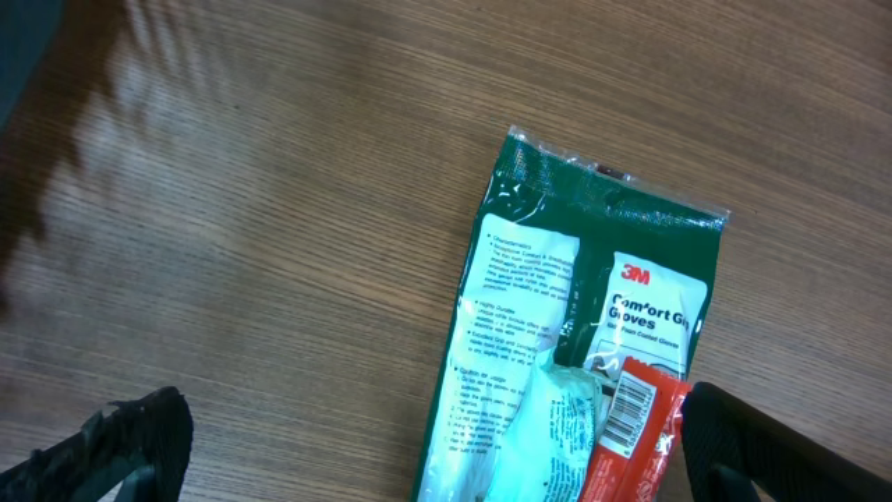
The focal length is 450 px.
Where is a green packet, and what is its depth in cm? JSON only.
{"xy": [590, 272], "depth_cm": 23.0}
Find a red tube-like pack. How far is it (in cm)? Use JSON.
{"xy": [643, 430], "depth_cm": 18.6}
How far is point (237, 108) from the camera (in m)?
0.23
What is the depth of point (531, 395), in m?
0.20
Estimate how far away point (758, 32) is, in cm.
28.1
